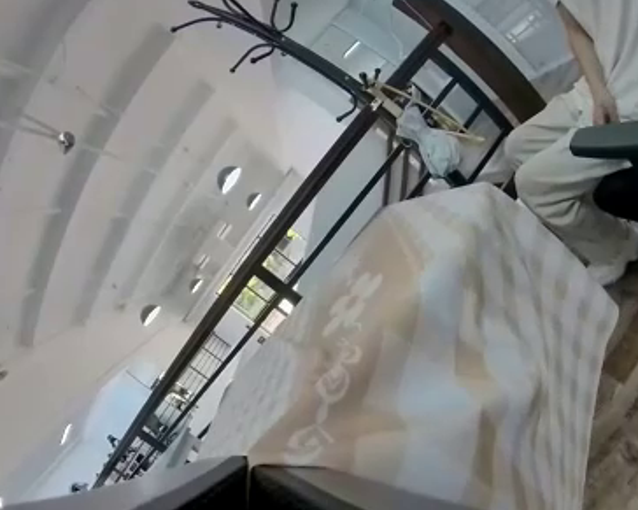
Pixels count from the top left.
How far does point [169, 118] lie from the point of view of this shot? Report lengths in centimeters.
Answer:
Its depth is about 386.2 cm.
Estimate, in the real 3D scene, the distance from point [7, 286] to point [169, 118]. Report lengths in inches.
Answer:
139.7 in or so.
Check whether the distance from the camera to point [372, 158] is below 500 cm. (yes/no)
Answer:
yes
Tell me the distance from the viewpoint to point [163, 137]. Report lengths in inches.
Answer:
It's roughly 156.4 in from the lens.
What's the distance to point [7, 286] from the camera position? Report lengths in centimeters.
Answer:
Roughly 212.3 cm from the viewpoint.
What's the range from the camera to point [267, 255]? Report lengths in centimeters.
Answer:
The camera is 121.9 cm from point [267, 255].
